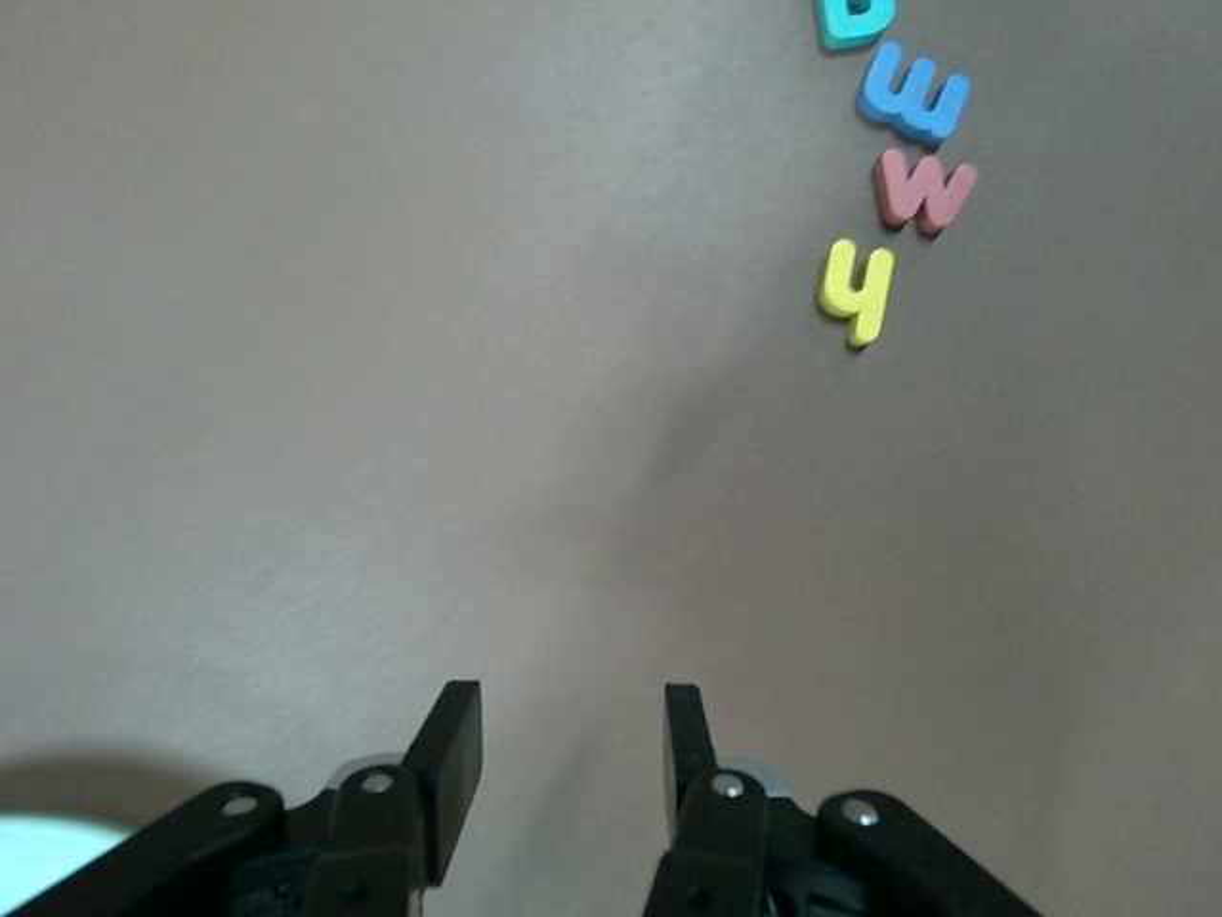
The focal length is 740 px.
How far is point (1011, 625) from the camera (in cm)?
27.9
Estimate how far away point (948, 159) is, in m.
0.27
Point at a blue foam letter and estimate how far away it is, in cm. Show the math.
Position in the image: (923, 123)
Opposite edges: (866, 74), (959, 117)
Size in the image = sqrt((959 - 866)**2 + (117 - 74)**2) = 102 px
True size ~ 3.8 cm
Distance from the camera = focal length * true size / size in the image = 740 * 3.8 / 102 = 27.6 cm
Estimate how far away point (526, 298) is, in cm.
26.3
